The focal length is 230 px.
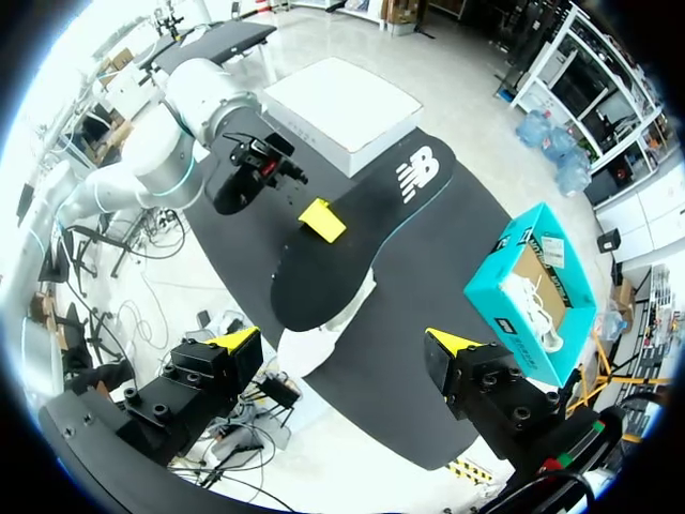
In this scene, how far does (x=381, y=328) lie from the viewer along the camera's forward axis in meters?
0.482

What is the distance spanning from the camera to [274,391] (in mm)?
994

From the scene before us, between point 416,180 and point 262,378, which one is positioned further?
point 262,378

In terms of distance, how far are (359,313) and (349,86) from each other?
608 mm

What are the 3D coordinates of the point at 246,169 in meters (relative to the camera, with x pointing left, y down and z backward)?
(0.101, -0.085, -0.208)

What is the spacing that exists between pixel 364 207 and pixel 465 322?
0.442 metres

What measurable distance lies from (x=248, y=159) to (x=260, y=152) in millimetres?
14

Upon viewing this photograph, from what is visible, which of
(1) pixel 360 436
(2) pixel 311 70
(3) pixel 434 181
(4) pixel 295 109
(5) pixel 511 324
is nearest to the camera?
(3) pixel 434 181

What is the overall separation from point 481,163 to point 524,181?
50.9 cm

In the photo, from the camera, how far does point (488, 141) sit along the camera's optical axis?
1.526m

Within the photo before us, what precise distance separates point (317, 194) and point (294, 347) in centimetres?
36.0

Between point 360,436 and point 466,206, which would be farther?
point 360,436

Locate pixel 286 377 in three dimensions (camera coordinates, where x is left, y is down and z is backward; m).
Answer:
(0.304, 0.655, -1.034)

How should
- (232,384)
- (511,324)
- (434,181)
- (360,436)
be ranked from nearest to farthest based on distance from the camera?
(232,384)
(434,181)
(511,324)
(360,436)

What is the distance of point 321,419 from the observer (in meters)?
1.042

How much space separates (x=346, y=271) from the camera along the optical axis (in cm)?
22.1

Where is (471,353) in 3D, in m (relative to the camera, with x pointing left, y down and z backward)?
(-0.050, 0.040, -0.072)

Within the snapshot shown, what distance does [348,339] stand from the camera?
477 millimetres

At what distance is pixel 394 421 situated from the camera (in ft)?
1.411

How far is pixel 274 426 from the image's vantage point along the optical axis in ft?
2.748

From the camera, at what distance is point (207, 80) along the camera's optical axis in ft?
0.624

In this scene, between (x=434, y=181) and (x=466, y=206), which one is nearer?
(x=434, y=181)

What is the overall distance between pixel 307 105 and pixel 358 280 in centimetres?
50.8
